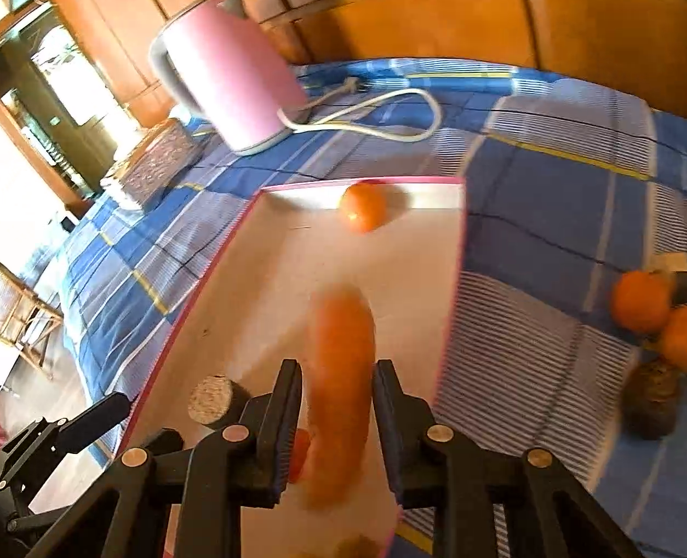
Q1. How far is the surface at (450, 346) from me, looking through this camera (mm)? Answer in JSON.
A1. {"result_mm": 189}

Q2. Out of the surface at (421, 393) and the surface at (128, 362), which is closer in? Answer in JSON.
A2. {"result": "surface at (421, 393)"}

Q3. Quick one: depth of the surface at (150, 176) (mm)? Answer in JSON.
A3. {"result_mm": 497}

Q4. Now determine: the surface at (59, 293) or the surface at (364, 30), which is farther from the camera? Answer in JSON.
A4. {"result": "surface at (59, 293)"}

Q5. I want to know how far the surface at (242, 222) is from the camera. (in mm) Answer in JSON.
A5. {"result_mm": 293}

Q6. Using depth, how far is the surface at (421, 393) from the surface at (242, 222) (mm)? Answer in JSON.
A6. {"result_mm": 212}

